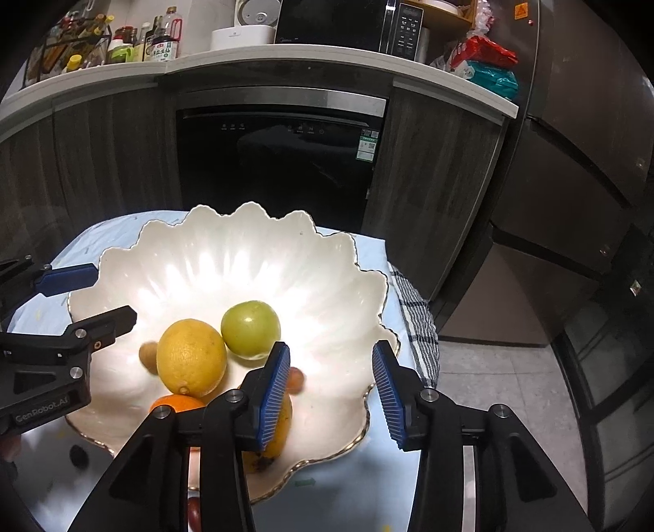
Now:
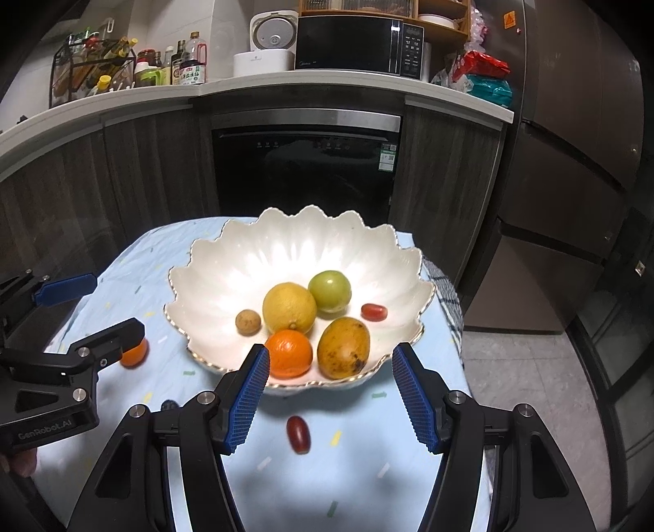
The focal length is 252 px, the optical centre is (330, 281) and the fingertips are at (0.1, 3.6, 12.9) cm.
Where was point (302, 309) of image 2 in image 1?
[196, 367]
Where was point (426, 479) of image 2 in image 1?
out of view
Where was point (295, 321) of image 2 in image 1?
[186, 384]
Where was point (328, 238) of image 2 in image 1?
[268, 246]
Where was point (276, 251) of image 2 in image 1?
[203, 261]
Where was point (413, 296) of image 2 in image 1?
[366, 348]
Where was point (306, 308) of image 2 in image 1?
[203, 364]
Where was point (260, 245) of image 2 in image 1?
[186, 253]
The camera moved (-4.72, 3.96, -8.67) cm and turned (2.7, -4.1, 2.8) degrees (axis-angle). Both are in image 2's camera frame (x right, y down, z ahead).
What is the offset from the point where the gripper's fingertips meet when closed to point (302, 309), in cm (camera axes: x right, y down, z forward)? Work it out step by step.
In image 1: (196, 367)
Lens distortion: too large to triangulate
Depth by eye ≈ 22.9 cm
Right of the camera = (x − centre x) × depth ÷ focal length = (302 − 330) × 22.9 ÷ 252 = -2.5 cm
Down from the camera = (y − centre y) × depth ÷ focal length = (309 − 281) × 22.9 ÷ 252 = 2.5 cm
From the fingertips = (right, down, depth) − fingertips = (-2.5, 2.5, 22.9) − (0.1, 3.6, 12.9) = (-2.6, -1.1, 10.0) cm
Between the fingers? no
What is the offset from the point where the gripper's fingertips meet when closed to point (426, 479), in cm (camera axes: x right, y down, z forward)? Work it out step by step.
In image 1: out of view, so can't triangulate
Depth by eye ≈ 14.8 cm
Right of the camera ≈ 7.9 cm
Down from the camera ≈ 16.2 cm
From the fingertips = (right, down, depth) − fingertips = (7.9, 16.2, 14.8) − (0.1, 3.6, 12.9) = (7.8, 12.6, 1.9) cm
Between the fingers? no
